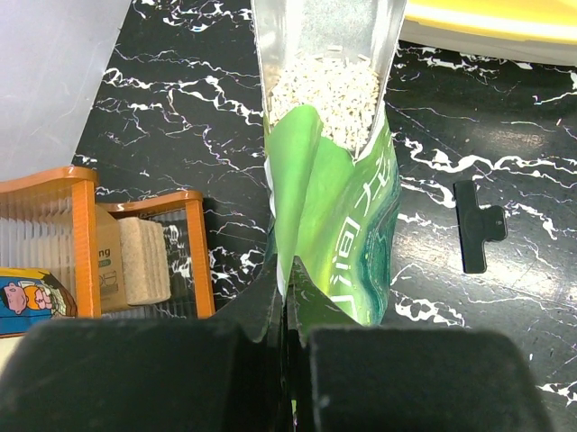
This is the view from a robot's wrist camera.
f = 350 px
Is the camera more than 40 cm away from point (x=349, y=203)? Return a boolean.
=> false
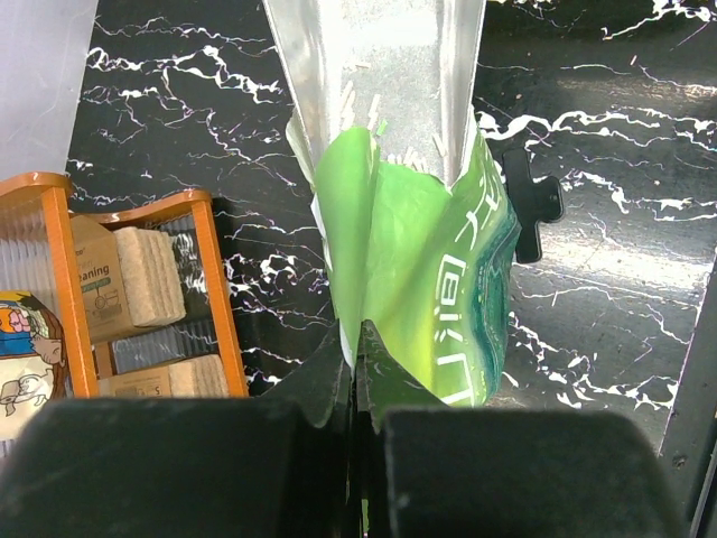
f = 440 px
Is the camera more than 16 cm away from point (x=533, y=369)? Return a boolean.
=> true
